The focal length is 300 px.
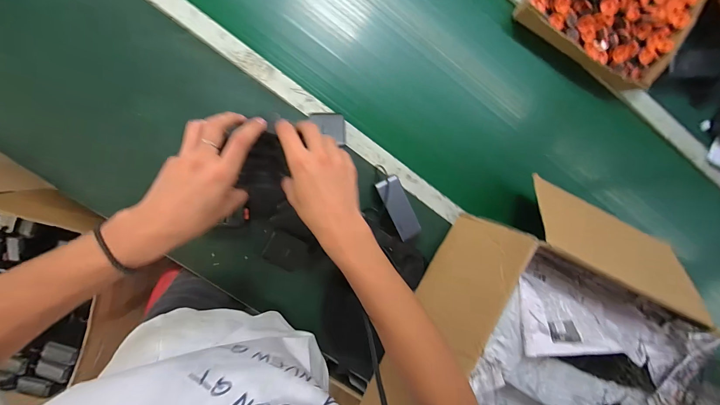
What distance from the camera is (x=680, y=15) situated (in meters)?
0.609

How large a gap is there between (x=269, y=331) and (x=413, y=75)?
670mm

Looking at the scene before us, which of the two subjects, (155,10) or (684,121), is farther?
(684,121)

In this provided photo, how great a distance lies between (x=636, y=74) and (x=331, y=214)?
71.9 cm

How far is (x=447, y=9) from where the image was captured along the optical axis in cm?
69.6

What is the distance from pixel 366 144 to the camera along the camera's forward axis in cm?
63.8

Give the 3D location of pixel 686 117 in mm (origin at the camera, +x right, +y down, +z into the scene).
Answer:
(762, -198, 712)

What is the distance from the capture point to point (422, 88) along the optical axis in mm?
781

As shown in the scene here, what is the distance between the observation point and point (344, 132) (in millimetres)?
625

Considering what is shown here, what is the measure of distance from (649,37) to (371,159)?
0.611m

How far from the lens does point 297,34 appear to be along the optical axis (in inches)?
30.75

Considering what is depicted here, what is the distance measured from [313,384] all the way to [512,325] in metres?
0.328

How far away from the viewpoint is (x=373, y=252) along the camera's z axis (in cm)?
33.8

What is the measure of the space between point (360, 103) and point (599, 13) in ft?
1.757

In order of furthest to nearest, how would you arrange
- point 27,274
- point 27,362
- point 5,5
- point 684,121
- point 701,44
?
point 27,362, point 684,121, point 701,44, point 5,5, point 27,274

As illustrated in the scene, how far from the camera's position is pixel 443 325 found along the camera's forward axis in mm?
618

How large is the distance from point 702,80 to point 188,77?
1106 millimetres

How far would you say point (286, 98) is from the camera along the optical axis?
0.622m

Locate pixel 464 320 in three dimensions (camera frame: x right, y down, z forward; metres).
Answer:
(0.200, 0.225, 0.582)

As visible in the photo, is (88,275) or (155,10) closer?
(88,275)

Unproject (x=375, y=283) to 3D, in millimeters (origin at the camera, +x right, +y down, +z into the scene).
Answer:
(16, 88, 332)

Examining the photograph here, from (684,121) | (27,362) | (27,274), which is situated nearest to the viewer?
(27,274)

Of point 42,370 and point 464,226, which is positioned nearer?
point 464,226
